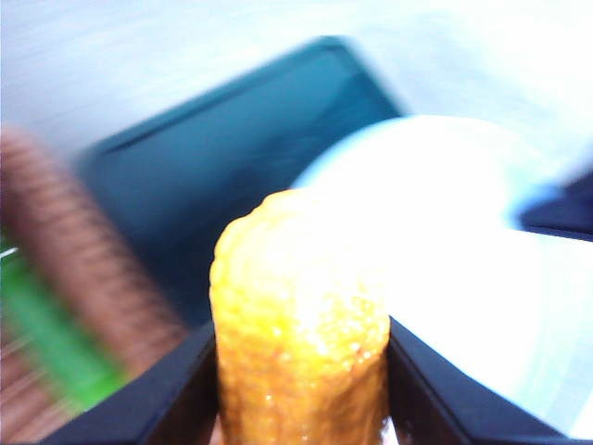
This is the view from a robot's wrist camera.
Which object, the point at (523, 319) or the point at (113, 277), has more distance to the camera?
the point at (523, 319)
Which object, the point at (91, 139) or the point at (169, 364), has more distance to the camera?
the point at (91, 139)
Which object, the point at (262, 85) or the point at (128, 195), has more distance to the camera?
the point at (262, 85)
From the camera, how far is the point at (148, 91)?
around 339 millimetres
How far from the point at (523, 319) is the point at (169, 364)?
around 263 millimetres
